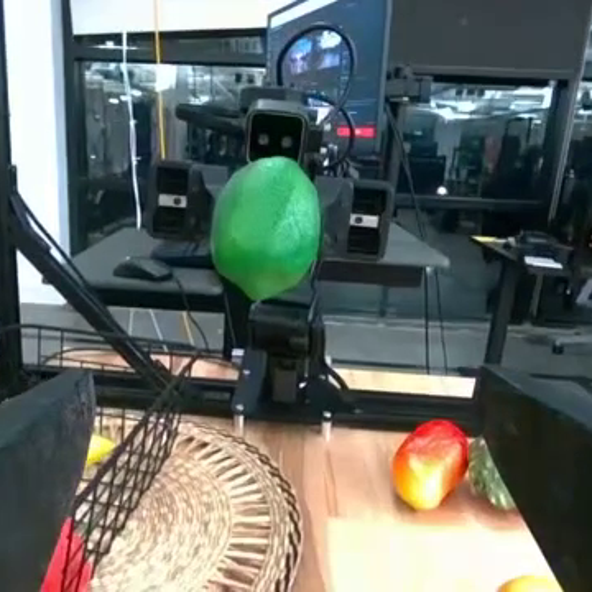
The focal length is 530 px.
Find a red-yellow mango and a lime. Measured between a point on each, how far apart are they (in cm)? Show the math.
Red-yellow mango: pixel (430, 466), depth ≈ 51.1 cm
Lime: pixel (265, 226), depth ≈ 29.2 cm
Offset in the image plane ≈ 26.3 cm
Depth offset = 51.1 − 29.2 = 21.9 cm
Total distance = √(offset in the image plane² + depth offset²) = √(26.3² + 21.9²) = 34.2 cm
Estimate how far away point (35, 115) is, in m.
3.403
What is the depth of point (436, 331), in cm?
349.6
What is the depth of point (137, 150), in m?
3.670
